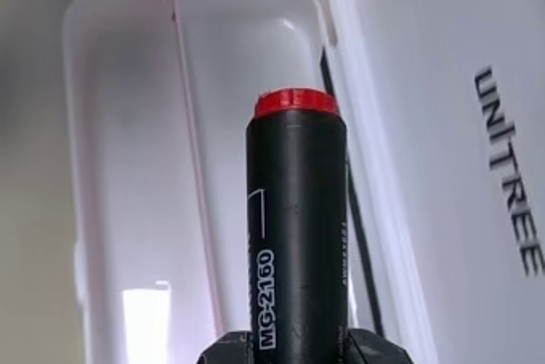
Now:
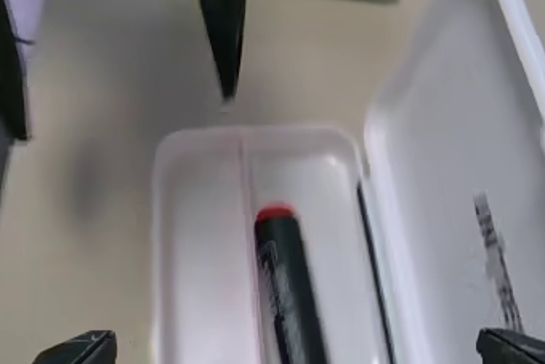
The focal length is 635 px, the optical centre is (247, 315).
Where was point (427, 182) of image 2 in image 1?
[410, 48]
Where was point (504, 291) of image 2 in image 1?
[512, 189]
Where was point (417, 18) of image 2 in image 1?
out of view
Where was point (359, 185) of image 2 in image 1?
[324, 55]
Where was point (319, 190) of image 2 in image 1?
[274, 63]
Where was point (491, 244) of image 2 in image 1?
[496, 129]
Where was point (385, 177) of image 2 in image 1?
[356, 44]
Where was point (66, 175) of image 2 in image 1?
out of view
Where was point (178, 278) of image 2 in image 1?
[104, 181]
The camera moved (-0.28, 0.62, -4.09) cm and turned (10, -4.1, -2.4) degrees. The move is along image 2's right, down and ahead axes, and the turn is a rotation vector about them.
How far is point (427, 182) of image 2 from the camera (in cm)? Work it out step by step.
In image 1: (410, 48)
Lens distortion: small
With the camera's turn undone = (410, 48) rotated by (-10, 4.1, 2.4) degrees = (458, 174)
Parallax in x = 458 - 427 = 31 px
Pixels from centre = 458 - 247 = 211 px
Depth = (focal length * move right - pixels from centre * move ahead) / parallax = (635 * (-0.28) - 211 * (-4.09)) / 31 = (-177.8 - (-862.99)) / 31 = 685.19 / 31 = 22.1 cm
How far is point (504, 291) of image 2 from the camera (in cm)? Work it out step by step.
In image 1: (512, 189)
Lens distortion: small
With the camera's turn undone = (512, 189) rotated by (-10, 4.1, 2.4) degrees = (565, 311)
Parallax in x = 565 - 504 = 61 px
Pixels from centre = 565 - 247 = 318 px
Depth = (focal length * move right - pixels from centre * move ahead) / parallax = (635 * (-0.28) - 318 * (-4.09)) / 61 = (-177.8 - (-1300.62)) / 61 = 1122.82 / 61 = 18.4 cm
